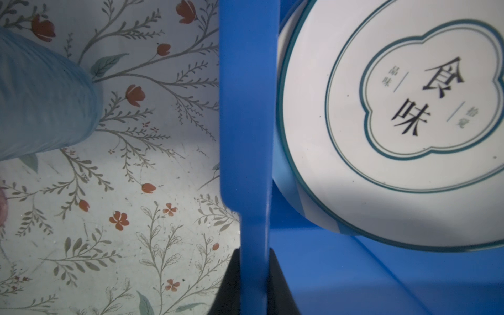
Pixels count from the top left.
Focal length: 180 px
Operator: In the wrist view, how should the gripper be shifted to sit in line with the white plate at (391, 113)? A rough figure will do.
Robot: right by 10 cm and up by 6 cm
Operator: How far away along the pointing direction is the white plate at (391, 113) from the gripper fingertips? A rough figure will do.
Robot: 7 cm
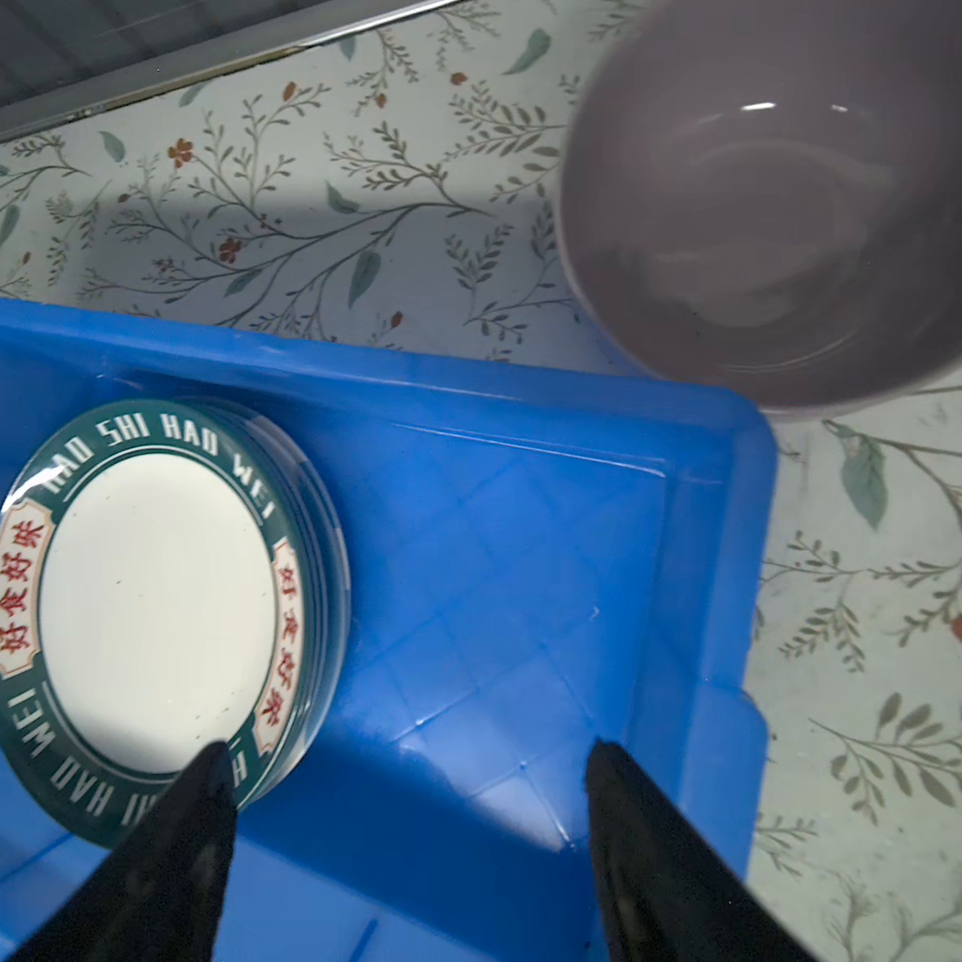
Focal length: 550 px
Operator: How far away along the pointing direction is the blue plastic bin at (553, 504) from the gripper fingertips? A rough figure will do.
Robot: 16 cm
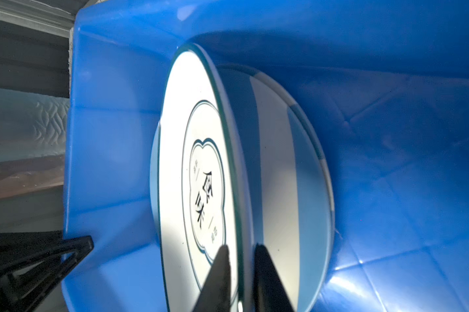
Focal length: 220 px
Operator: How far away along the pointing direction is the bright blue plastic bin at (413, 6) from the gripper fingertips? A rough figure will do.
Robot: 1 cm
